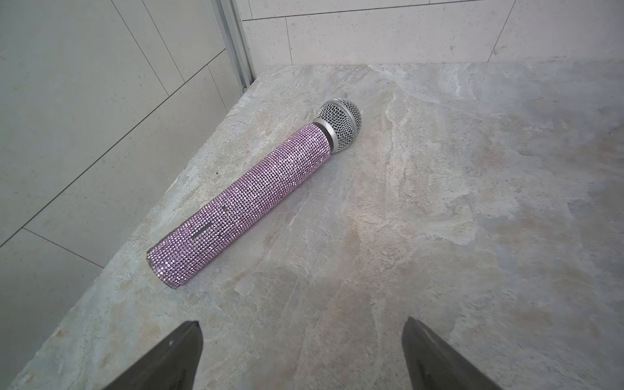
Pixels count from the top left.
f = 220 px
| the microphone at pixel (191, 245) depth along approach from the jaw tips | 8 centimeters. |
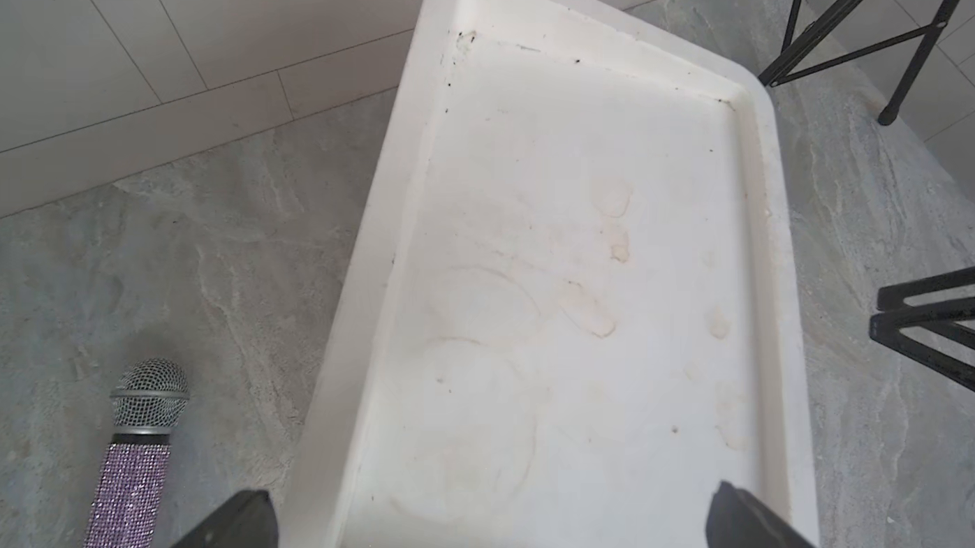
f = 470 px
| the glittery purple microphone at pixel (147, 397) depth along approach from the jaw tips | 19 centimeters. |
